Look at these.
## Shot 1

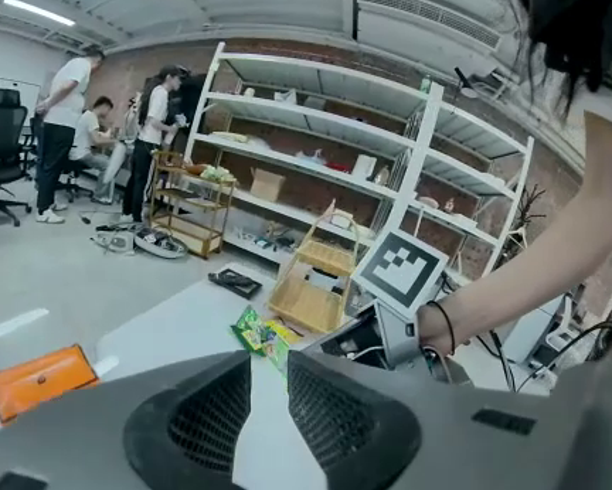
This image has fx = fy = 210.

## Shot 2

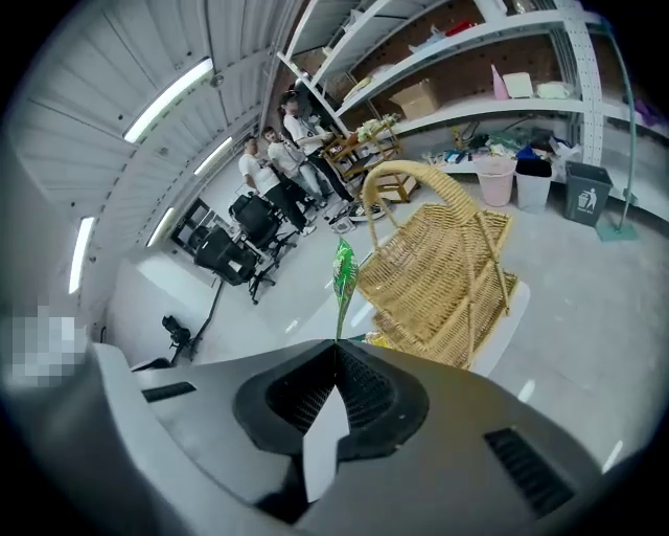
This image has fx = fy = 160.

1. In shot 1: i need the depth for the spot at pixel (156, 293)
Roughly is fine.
I'd estimate 1.06 meters.
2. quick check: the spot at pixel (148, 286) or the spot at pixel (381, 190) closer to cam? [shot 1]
The spot at pixel (148, 286) is nearer the lens.
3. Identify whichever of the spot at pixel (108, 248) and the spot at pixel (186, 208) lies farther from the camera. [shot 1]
Probably the spot at pixel (186, 208).
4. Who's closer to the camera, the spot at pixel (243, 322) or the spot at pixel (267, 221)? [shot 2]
The spot at pixel (243, 322) sits closer.
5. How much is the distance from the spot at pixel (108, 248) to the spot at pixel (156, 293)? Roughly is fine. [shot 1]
0.62 meters
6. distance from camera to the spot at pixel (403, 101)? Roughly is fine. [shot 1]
1.64 meters from the camera.
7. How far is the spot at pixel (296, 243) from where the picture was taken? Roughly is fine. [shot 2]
2.46 meters, roughly.
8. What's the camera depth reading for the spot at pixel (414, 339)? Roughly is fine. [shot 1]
The spot at pixel (414, 339) sits about 0.17 meters away.
